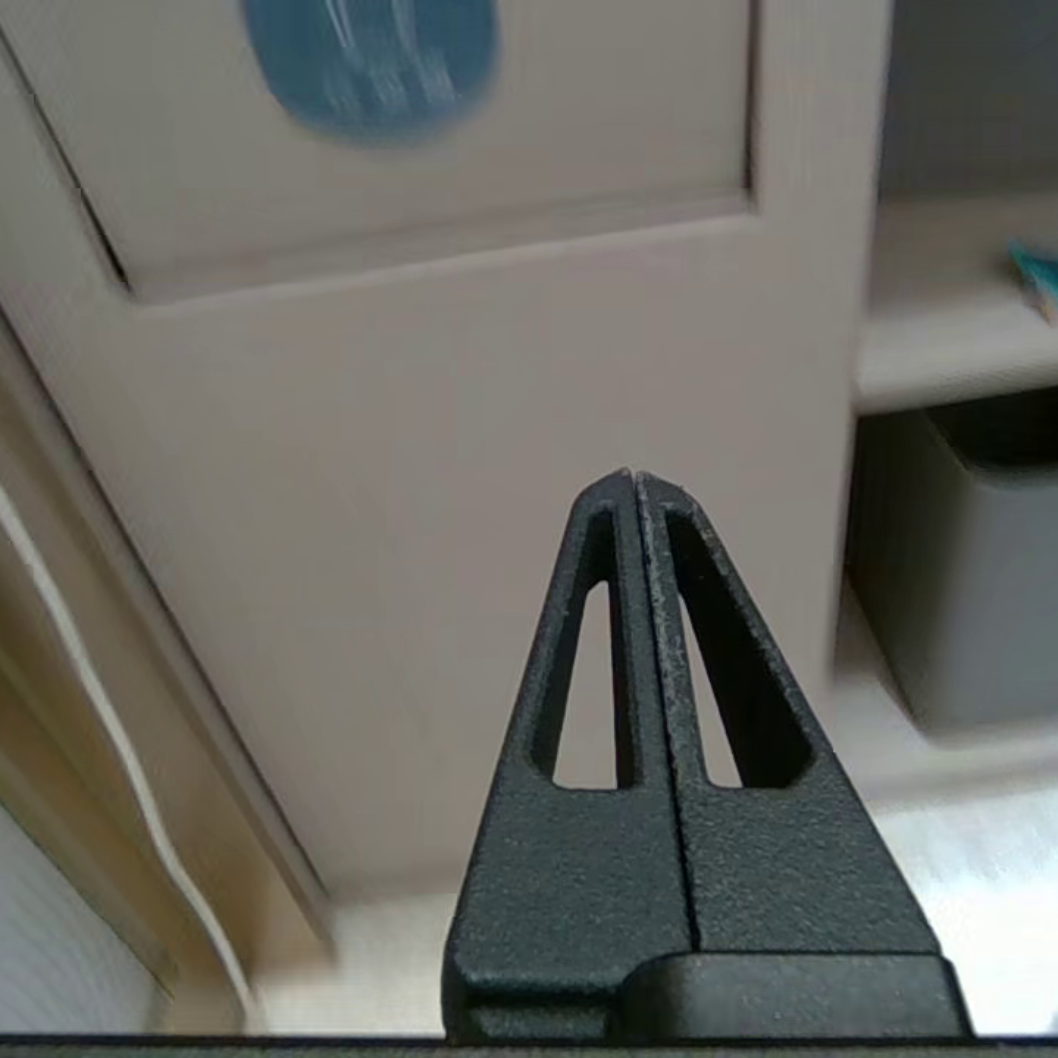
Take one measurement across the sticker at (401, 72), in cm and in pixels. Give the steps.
Physical span ≈ 9.4 cm
Opposite edges: (262, 72), (492, 72)
Apparent span = 492 − 262 = 230 px
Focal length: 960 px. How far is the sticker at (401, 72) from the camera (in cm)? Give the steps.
Distance = focal length × physical span ÷ apparent span = 960 × 9.4 ÷ 230 = 39.2 cm
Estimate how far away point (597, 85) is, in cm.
40.7
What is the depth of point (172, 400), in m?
0.47
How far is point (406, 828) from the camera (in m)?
0.75
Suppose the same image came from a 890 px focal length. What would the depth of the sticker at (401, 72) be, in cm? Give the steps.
Distance = focal length × physical span ÷ apparent span = 890 × 9.4 ÷ 230 = 36.4 cm
